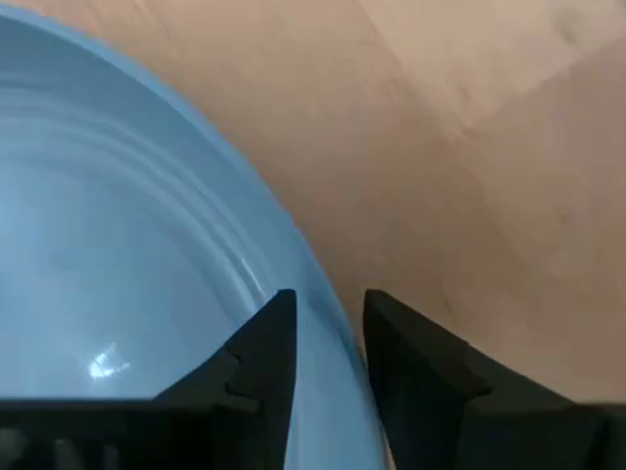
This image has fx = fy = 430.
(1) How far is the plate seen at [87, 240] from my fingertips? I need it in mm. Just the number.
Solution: 85
